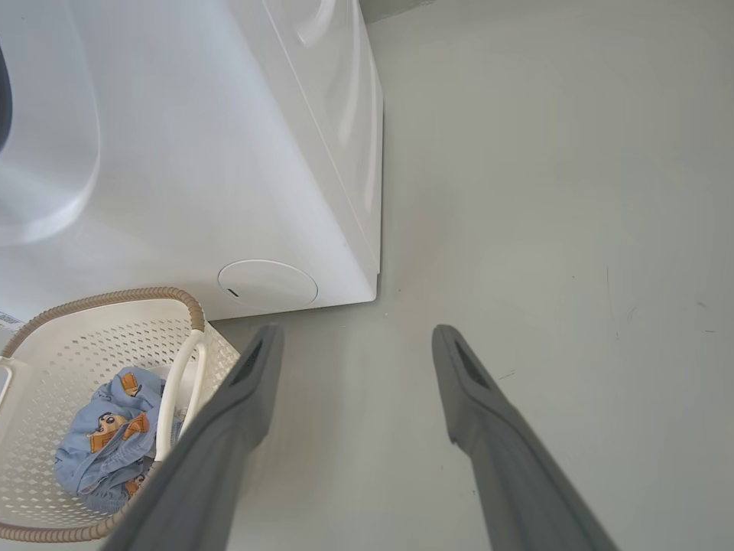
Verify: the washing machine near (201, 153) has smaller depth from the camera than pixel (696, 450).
yes
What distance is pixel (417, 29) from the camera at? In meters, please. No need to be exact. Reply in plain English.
Looking through the camera, pixel (417, 29) is about 0.73 meters away.
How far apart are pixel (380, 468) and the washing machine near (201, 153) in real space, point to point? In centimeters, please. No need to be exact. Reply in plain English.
In the real scene, pixel (380, 468) and the washing machine near (201, 153) are separated by 31 centimeters, point to point.
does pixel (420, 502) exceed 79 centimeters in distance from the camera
no
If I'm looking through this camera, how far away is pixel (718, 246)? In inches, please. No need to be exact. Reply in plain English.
The camera is separated from pixel (718, 246) by 14 inches.
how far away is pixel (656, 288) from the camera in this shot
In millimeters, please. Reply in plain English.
Pixel (656, 288) is at a depth of 366 millimeters.
